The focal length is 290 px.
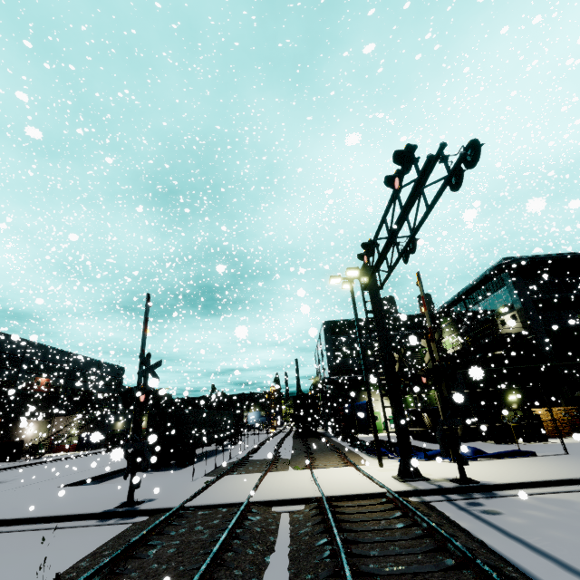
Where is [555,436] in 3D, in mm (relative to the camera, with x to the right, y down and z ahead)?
(18410, 10165, 20141)

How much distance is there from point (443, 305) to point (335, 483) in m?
31.3

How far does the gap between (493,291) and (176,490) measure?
31.9 metres

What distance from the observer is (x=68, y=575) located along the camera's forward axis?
575 cm

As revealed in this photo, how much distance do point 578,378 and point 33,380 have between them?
63104 millimetres

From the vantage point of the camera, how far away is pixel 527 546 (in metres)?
5.70

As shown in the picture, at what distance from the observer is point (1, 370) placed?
37312 millimetres

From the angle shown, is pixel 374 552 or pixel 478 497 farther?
pixel 478 497

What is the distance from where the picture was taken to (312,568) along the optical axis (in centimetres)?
531

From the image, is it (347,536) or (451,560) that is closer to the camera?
(451,560)

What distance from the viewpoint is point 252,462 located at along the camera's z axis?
17.9 meters

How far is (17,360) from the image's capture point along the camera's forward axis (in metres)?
39.8

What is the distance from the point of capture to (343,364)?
39.8m

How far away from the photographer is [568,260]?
84.1 ft

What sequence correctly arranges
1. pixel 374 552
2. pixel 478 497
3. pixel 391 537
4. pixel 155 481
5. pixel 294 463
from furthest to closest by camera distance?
pixel 294 463, pixel 155 481, pixel 478 497, pixel 391 537, pixel 374 552

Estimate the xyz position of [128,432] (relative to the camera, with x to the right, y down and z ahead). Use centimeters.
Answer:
(-2805, 2475, 5028)

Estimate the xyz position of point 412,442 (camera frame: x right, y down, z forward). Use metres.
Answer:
(10.08, 12.54, 23.81)

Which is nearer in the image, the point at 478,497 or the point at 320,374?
the point at 478,497

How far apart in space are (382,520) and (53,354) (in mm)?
55166

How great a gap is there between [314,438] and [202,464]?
1500 cm

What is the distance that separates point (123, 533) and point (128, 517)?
1.54m

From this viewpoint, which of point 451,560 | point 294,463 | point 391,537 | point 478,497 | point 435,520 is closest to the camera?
point 451,560

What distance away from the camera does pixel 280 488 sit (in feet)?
35.0
